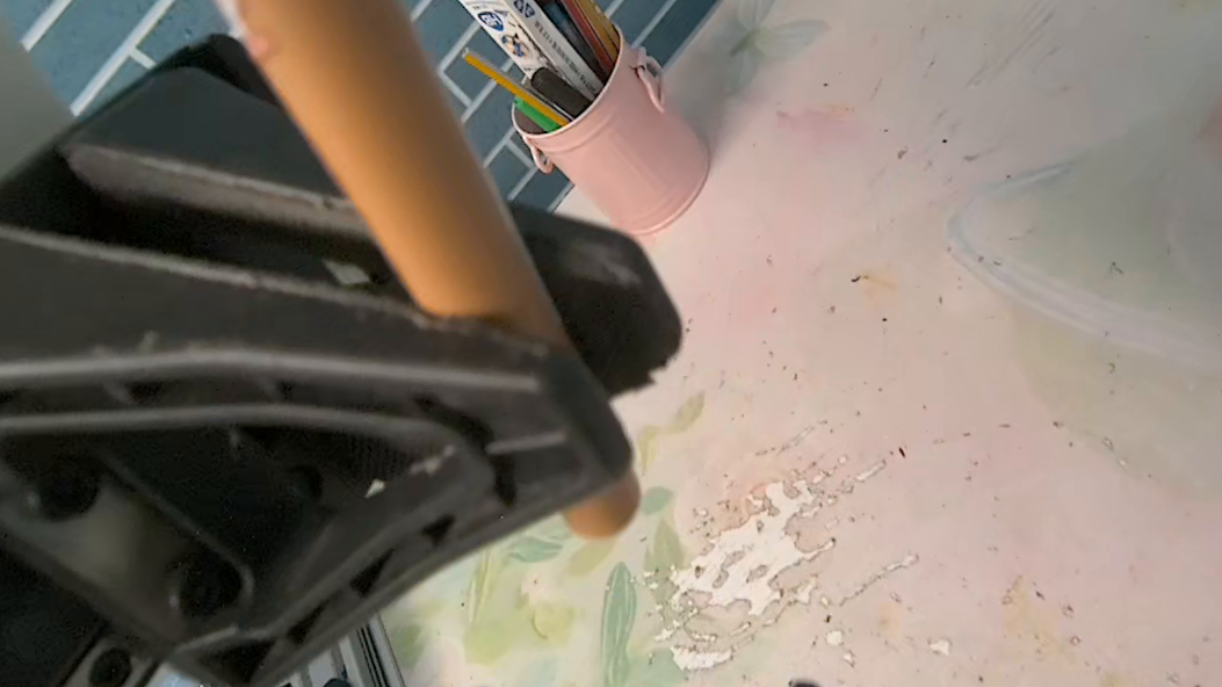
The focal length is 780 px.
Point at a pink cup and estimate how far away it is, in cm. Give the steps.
Location: (628, 151)
Endpoints: (569, 178), (677, 116)
Apparent span = √((677 - 569)² + (178 - 116)²) = 125 px
Physical span ≈ 8.3 cm
Distance = focal length · physical span / apparent span = 780 · 8.3 / 125 = 51.8 cm
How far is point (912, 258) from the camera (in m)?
0.442
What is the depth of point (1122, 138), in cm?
40.6
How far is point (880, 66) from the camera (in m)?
0.525
